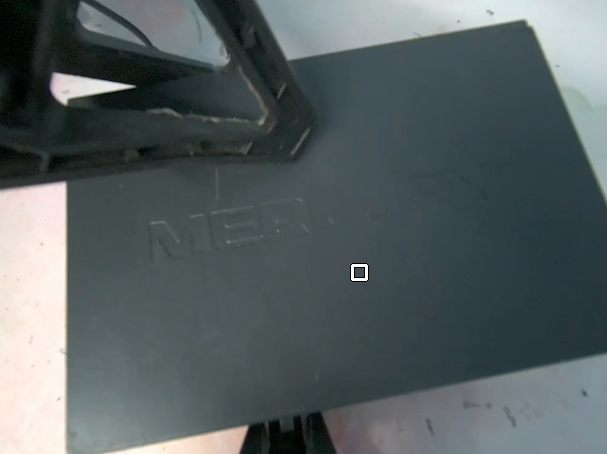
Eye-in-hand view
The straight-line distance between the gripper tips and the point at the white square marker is 50 mm.
